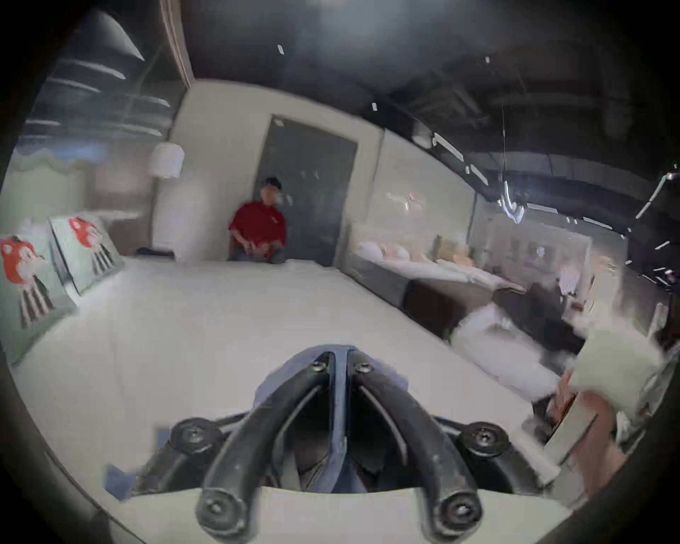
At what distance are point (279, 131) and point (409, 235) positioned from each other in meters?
2.98

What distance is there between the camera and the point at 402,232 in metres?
3.77

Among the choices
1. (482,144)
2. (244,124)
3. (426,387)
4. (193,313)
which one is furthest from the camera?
(482,144)

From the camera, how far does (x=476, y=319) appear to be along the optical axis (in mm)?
1674

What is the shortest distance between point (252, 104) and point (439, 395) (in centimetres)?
344.8

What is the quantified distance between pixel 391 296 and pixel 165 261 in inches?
82.59

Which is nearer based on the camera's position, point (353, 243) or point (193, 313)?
point (193, 313)

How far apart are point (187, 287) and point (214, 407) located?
25.29 inches

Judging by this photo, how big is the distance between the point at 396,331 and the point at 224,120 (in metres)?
3.12

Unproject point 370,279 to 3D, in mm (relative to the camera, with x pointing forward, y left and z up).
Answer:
(2609, -393, -84)

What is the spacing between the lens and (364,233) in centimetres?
317.5

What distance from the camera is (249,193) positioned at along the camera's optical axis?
2403 mm

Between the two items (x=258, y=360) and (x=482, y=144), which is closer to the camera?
(x=258, y=360)

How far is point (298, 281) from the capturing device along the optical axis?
1.12 meters

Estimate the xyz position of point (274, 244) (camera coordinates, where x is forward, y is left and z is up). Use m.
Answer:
(1.693, 0.571, 0.244)

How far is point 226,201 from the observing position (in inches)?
89.82

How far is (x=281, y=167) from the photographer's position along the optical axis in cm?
250.6

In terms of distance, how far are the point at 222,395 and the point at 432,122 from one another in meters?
5.06

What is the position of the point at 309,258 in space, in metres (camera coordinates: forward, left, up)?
(3.100, 0.482, 0.225)

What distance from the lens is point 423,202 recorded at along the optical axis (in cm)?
378.7

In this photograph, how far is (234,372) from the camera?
15.14 inches

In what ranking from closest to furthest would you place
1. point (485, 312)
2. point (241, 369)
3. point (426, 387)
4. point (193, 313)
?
point (241, 369), point (426, 387), point (193, 313), point (485, 312)

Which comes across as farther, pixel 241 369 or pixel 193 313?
pixel 193 313
